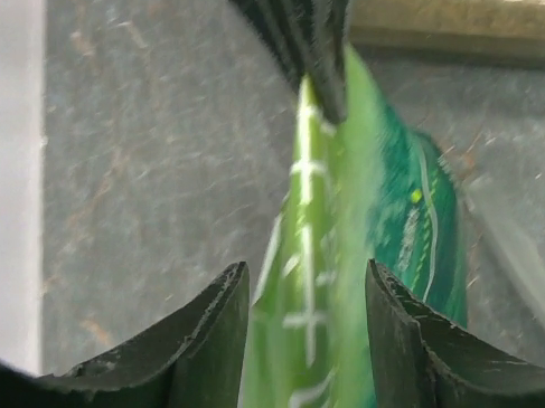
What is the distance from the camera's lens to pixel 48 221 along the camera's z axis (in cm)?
49.6

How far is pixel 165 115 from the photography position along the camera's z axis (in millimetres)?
435

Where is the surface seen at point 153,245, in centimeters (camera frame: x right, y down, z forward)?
(-10.3, 3.7, 43.5)

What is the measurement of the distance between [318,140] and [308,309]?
0.06m

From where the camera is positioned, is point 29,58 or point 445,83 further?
point 29,58

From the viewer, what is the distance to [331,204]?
171mm

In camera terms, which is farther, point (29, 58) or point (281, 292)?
point (29, 58)

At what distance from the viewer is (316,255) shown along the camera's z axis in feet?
0.50

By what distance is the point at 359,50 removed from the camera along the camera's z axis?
348 millimetres

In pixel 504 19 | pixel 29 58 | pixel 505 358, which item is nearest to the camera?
pixel 505 358

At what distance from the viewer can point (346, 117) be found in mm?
186

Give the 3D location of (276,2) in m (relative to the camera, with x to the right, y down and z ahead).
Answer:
(0.002, -0.058, 0.140)

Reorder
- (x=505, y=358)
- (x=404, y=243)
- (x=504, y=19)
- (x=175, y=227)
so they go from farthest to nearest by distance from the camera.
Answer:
(x=175, y=227) > (x=504, y=19) > (x=404, y=243) > (x=505, y=358)

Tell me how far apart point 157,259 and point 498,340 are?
28.3 cm

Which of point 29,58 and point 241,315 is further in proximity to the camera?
point 29,58

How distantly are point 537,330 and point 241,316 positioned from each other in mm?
248

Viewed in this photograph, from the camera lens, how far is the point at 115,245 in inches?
17.92

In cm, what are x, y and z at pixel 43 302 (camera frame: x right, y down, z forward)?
(-22.6, 9.8, 49.6)

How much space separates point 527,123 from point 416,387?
0.28 metres

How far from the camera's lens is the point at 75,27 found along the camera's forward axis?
48.8 centimetres

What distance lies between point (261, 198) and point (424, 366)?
1.037 ft

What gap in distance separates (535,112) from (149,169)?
0.31 meters

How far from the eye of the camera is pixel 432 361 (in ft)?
0.25
